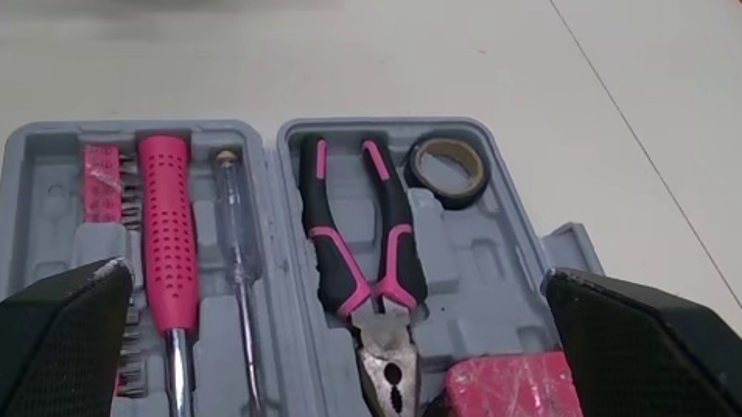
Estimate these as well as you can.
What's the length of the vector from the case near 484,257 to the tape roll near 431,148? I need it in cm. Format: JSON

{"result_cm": 6.5}

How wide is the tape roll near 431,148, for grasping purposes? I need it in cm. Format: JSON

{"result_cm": 4.3}

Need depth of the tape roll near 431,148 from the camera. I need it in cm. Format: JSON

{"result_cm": 32.4}

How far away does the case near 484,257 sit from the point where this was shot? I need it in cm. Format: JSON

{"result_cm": 30.2}

